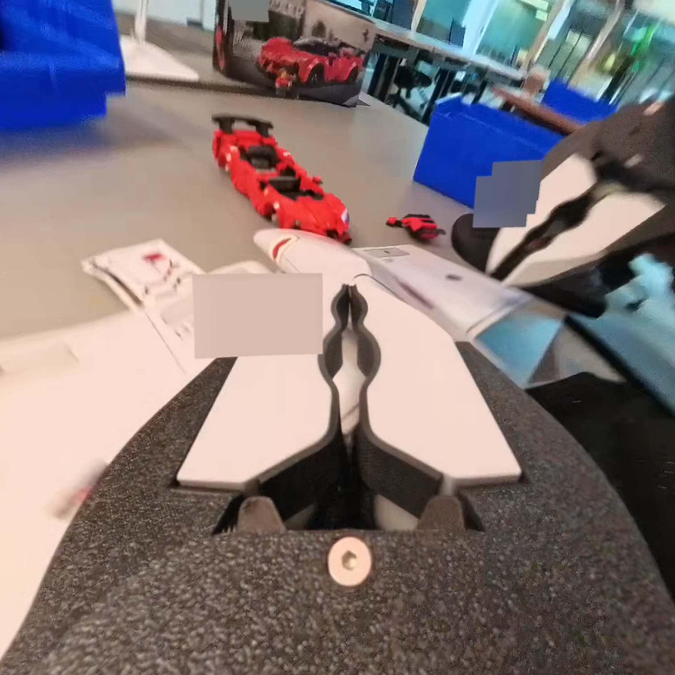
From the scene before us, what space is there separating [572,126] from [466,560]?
6.344ft

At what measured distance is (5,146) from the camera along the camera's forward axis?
27.5 centimetres

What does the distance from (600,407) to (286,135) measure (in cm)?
47.9

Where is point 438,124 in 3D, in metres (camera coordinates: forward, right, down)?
(0.443, 0.133, -0.279)

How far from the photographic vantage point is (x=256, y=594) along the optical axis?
50 millimetres

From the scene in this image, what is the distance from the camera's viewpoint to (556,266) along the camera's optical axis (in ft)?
0.701

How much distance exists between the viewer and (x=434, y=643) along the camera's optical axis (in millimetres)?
45

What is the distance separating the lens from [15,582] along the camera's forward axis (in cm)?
12.3

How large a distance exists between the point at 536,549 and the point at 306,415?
4.5cm

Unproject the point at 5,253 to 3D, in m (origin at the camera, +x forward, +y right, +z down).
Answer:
(0.206, -0.184, -0.049)

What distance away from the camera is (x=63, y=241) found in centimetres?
22.6

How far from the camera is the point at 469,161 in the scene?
457mm

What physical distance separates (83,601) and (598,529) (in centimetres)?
7.6

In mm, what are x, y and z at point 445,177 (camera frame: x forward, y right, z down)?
(484, 153, -228)

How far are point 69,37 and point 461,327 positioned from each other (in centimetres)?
42.2

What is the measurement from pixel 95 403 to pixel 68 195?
181 mm

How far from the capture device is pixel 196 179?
327 mm

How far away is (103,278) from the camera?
21.2 cm
